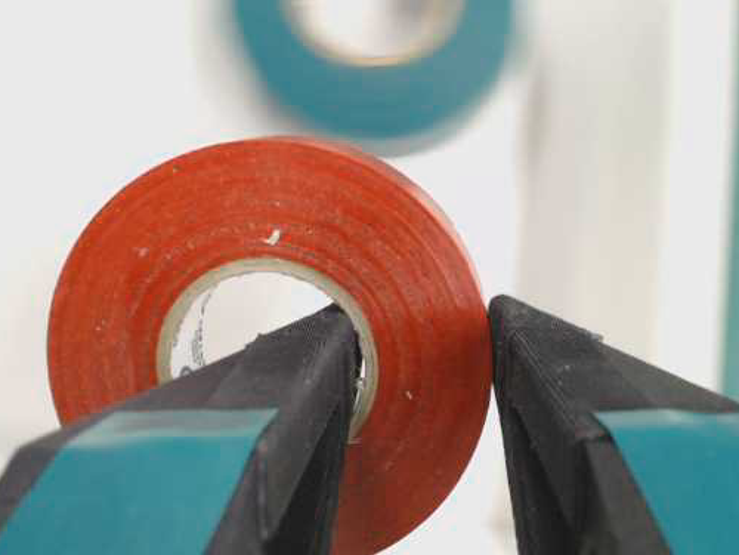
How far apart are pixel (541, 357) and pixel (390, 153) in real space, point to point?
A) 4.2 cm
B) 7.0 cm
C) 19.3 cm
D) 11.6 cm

D)

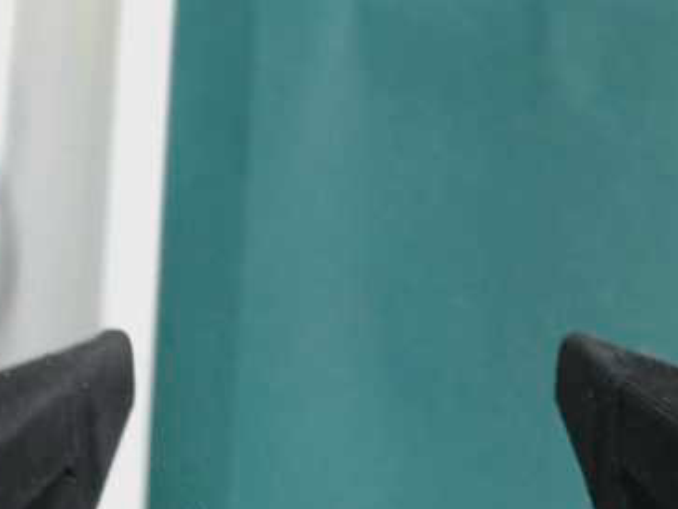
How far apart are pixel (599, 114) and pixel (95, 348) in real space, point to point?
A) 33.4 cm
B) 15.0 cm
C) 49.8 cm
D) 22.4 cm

B)

